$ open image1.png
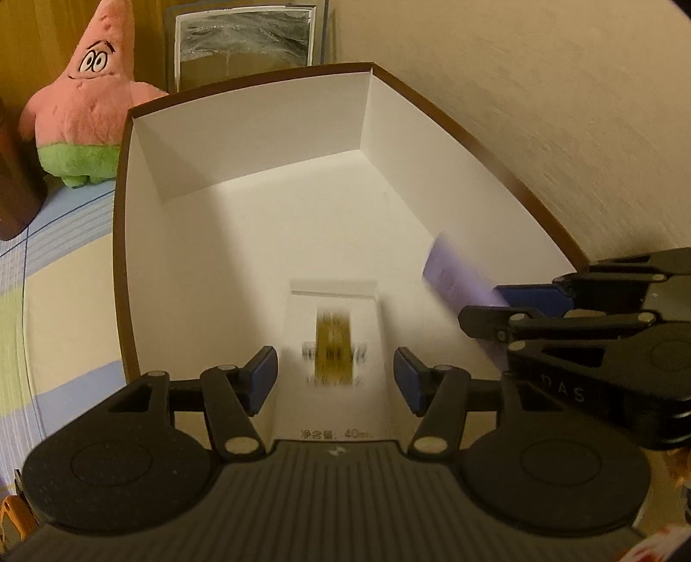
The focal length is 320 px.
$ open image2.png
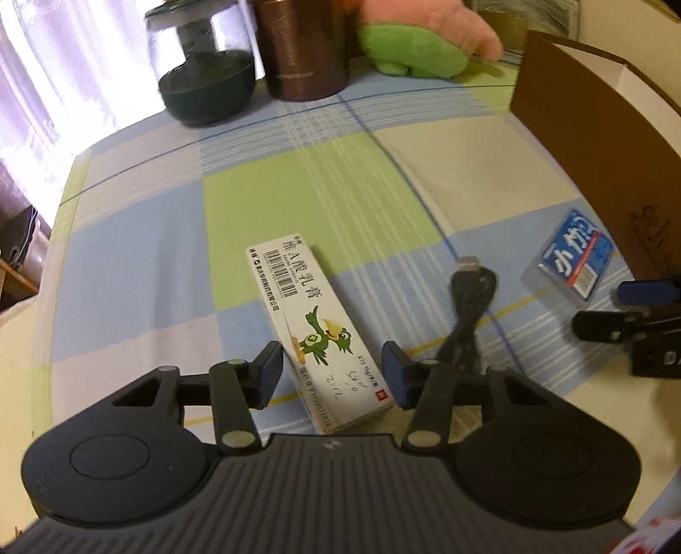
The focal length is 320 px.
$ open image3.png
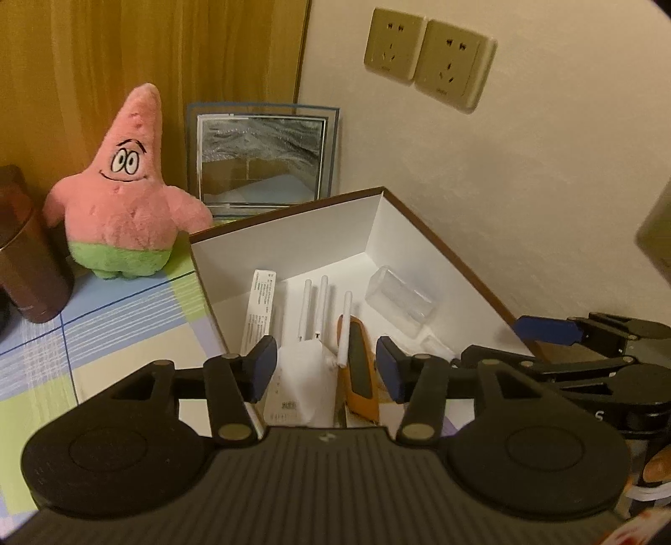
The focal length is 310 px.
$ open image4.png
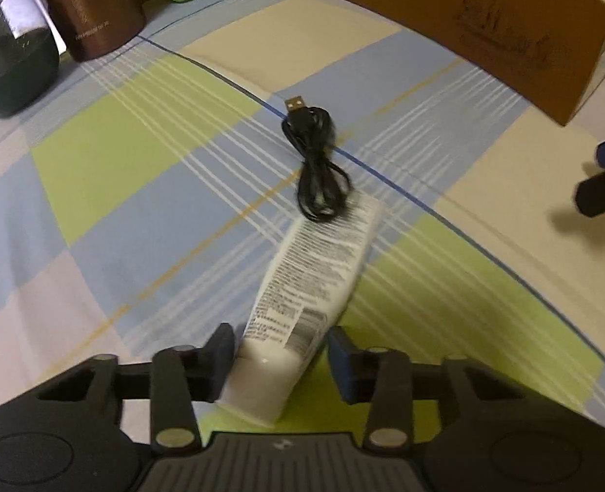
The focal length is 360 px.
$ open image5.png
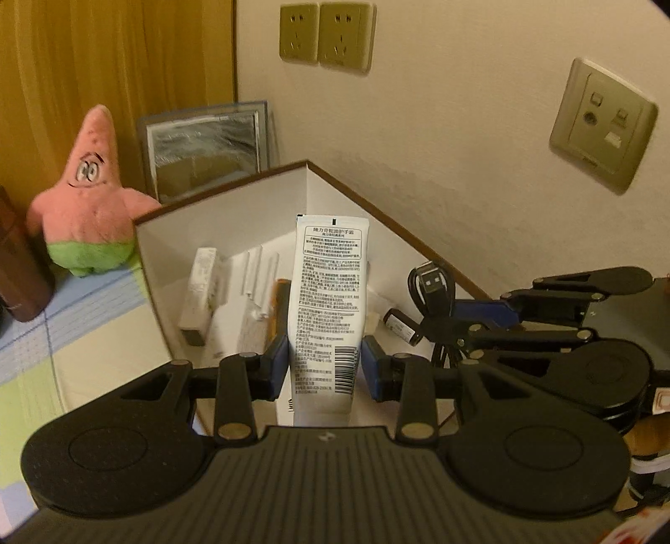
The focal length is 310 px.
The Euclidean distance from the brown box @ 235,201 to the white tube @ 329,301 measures 27.2cm.
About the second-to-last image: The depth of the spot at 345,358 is 11.1cm.
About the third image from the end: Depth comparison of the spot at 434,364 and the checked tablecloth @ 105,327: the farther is the checked tablecloth @ 105,327.
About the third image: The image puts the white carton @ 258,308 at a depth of 33.0cm.
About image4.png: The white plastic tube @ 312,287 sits 16.6cm from the camera.
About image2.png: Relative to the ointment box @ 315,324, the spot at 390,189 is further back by 10.3cm.
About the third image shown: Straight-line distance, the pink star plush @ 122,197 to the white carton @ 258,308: 20.4cm.
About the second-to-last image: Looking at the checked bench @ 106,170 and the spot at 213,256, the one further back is the checked bench @ 106,170.
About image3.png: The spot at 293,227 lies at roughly 35.0cm from the camera.
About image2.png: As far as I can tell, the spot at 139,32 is 76.5cm from the camera.
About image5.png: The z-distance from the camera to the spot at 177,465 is 4.6cm.
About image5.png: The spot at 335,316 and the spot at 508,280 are 24.9cm apart.
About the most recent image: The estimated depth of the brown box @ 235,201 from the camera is 38.6cm.
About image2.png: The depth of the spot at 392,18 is 28.8cm.
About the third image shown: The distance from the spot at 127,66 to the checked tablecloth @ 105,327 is 33.6cm.
